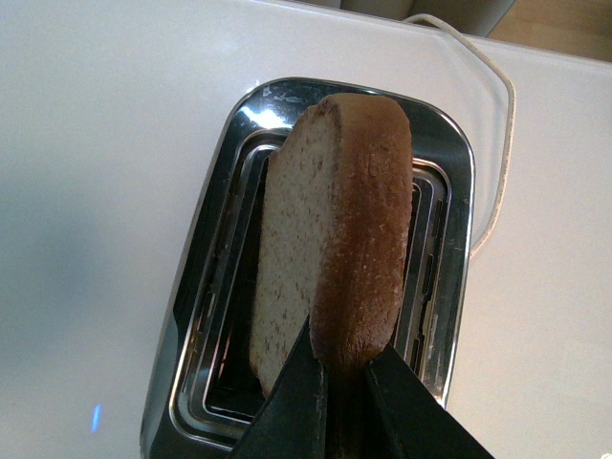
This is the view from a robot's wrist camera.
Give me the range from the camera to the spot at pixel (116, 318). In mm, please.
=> 384mm
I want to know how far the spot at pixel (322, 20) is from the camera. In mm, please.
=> 455mm
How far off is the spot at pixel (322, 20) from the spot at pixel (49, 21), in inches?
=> 13.0in
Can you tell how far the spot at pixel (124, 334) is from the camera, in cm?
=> 38.1cm
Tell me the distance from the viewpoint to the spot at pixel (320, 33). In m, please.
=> 0.451m
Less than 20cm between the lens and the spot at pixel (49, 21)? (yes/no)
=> no
